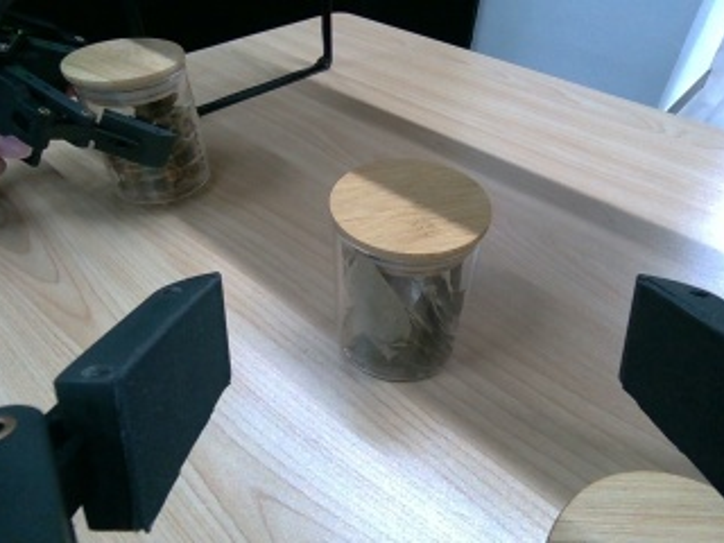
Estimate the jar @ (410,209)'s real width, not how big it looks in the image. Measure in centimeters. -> Maybe 5.7cm.
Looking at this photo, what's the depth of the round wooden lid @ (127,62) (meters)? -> Somewhere near 0.276m.
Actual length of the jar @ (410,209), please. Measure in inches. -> That's around 4.1in.
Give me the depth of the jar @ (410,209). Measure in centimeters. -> It's about 20.1cm away.
